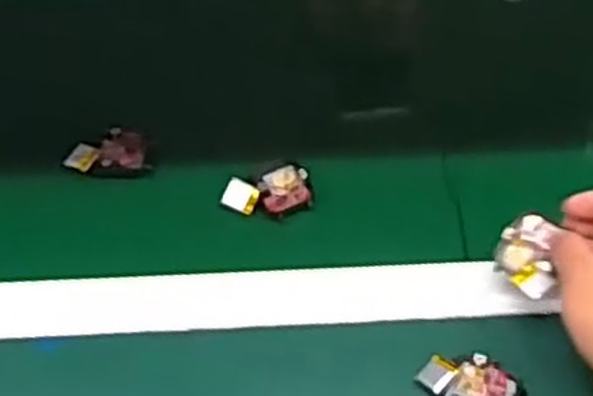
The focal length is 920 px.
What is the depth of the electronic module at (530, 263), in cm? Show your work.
Endpoints: (531, 213), (532, 301)
True span ≈ 5.3 cm
Span in the image = √((532 − 531)² + (301 − 213)²) = 88 px
Depth = focal length × true span ÷ span in the image = 920 × 5.3 ÷ 88 = 55.4 cm
